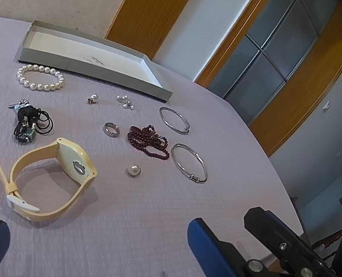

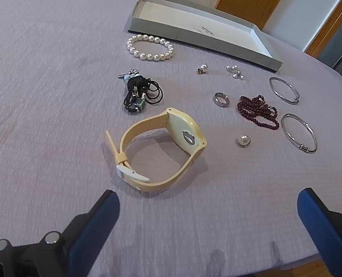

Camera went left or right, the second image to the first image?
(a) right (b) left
a
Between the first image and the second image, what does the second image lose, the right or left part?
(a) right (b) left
a
